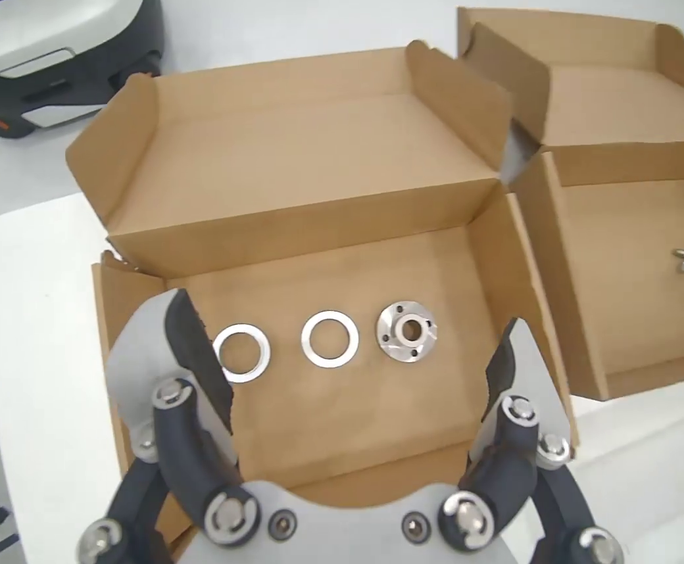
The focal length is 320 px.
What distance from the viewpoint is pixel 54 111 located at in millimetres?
944

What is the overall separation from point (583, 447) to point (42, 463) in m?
0.50

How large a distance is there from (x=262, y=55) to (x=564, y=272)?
4.127 ft

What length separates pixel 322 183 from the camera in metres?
0.25

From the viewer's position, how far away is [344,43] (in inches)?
45.66

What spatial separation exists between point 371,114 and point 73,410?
0.41 m

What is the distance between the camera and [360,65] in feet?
1.31

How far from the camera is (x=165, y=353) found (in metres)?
0.08

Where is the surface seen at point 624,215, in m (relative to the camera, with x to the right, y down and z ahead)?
(0.310, -0.074, 0.328)

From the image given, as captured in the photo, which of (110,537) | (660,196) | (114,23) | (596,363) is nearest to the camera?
(110,537)

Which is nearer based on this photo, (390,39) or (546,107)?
(546,107)

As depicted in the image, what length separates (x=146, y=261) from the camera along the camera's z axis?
0.844ft

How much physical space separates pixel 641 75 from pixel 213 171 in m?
0.56

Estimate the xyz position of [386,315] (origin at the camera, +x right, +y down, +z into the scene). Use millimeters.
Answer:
(40, 31, 283)

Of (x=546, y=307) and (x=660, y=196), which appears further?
(x=660, y=196)

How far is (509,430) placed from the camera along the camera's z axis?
0.07 metres

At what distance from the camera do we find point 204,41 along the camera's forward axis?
3.668 feet

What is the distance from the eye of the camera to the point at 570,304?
0.799ft

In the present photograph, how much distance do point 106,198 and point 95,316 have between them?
0.11 m

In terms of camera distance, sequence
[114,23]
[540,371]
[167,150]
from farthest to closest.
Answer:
1. [114,23]
2. [167,150]
3. [540,371]

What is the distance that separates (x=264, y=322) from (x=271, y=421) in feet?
0.28

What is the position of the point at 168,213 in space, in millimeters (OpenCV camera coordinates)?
(-130, -51, 238)

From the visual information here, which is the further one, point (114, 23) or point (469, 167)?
point (114, 23)
